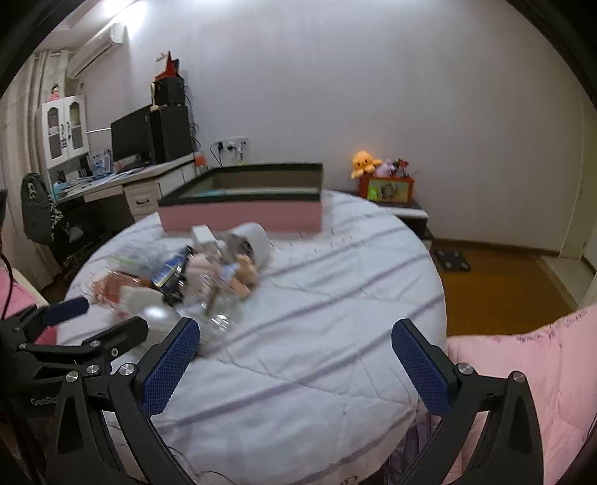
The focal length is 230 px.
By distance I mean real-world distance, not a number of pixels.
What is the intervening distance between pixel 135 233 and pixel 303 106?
49.41 inches

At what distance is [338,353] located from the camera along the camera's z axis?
0.158 m

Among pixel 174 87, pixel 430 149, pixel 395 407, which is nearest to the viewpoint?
pixel 395 407

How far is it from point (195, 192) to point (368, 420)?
49.0 centimetres

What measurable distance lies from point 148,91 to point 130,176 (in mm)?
862

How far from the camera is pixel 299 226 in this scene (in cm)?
32.3

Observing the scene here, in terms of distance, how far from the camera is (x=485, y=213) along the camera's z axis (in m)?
1.333

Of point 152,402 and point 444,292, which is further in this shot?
point 444,292

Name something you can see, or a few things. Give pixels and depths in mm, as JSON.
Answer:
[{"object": "bed", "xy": [317, 299], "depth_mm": 209}]

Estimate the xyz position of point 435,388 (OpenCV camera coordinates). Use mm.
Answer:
(51, 48, 61)

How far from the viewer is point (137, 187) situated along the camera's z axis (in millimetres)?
1036

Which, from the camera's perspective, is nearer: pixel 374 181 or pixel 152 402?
pixel 152 402

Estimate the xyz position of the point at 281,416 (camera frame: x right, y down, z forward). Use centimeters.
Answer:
(-0.8, 9.9, 11.7)

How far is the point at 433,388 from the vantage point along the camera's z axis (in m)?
0.063

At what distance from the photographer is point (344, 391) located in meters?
0.130

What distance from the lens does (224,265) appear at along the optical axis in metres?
0.227

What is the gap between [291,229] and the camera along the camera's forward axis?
1.069ft

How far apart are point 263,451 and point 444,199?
68.88 inches
